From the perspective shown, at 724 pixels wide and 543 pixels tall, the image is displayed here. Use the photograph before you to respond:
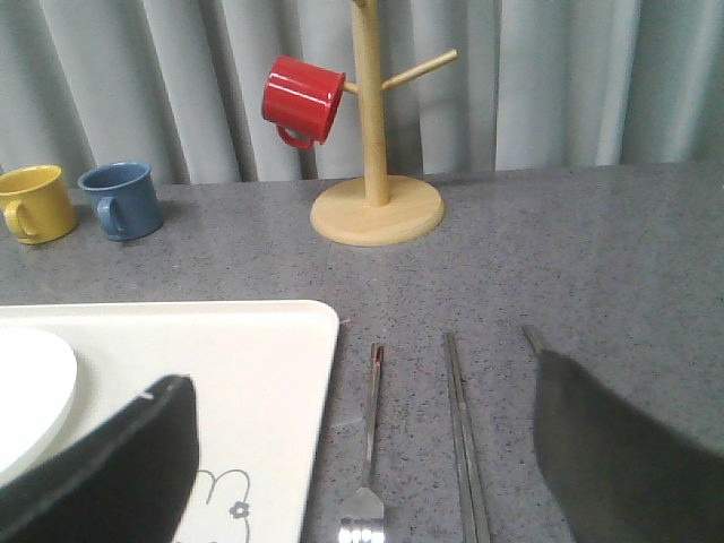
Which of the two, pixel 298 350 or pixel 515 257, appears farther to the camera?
pixel 515 257

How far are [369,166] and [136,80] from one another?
32.7 cm

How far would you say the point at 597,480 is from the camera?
0.091 m

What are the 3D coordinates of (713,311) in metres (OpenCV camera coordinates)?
(0.276, 0.041, 0.437)

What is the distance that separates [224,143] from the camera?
28.19 inches

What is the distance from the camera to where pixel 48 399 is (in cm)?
40.7

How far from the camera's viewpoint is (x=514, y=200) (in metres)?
0.616

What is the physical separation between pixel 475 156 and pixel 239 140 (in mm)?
305

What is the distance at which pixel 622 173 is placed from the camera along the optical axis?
0.649m

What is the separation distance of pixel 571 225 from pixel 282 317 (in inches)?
12.00

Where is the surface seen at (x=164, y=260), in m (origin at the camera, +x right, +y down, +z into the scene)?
(-0.199, 0.002, 0.573)

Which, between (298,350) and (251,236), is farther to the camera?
(251,236)

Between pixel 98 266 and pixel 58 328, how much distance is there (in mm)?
103

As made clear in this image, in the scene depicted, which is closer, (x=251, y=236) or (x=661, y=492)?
(x=661, y=492)

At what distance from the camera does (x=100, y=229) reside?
643mm

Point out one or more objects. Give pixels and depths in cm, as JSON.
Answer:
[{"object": "silver fork", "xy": [371, 441], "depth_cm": 36.0}]

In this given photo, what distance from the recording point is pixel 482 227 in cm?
57.4

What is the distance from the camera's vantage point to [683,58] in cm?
61.8
